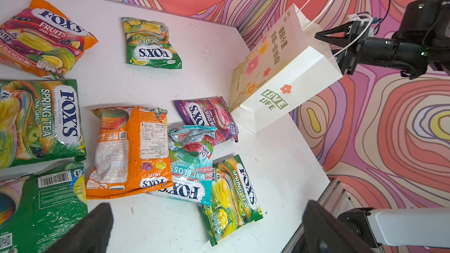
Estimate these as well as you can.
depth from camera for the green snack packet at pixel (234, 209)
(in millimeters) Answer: Looks like 386 mm.
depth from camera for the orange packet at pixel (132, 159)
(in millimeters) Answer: Looks like 311 mm.
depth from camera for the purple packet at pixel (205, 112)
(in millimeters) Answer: Looks like 469 mm.
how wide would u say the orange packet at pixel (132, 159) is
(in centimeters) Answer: Around 11.4 cm across.
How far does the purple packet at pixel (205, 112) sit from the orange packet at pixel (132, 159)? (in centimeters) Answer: 20.9 cm
